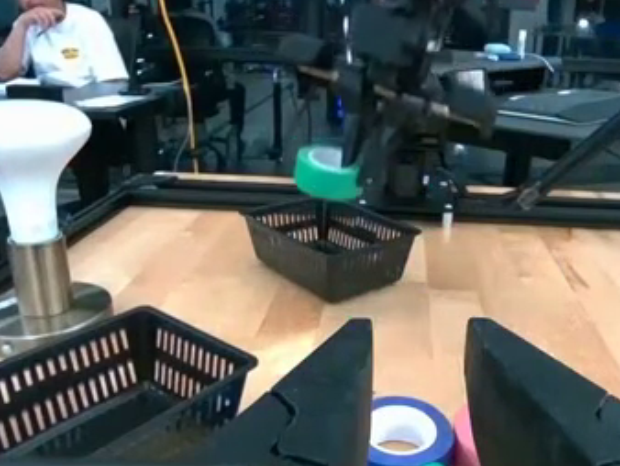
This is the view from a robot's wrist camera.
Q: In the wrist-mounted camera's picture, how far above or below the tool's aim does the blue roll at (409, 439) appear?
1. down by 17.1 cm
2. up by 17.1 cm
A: 1. down by 17.1 cm
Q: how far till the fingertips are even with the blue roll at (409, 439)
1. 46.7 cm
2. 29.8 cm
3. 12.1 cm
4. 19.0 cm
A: 4. 19.0 cm
